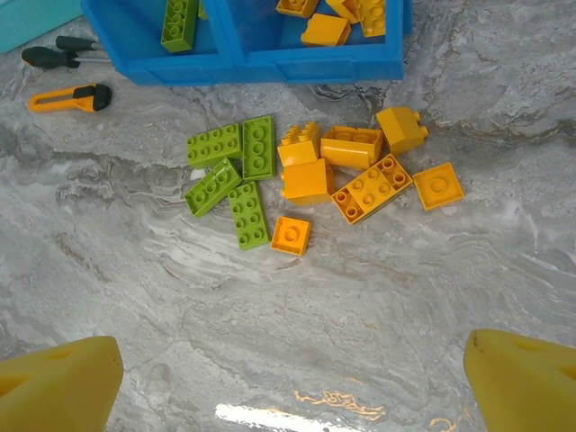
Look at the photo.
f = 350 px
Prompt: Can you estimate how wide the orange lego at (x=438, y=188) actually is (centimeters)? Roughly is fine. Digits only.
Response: 3

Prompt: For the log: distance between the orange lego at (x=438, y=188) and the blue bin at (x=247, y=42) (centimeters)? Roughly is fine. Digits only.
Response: 22

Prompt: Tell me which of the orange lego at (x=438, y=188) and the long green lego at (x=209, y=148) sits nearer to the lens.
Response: orange lego

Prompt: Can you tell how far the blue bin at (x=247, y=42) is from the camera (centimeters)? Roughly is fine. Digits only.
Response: 32

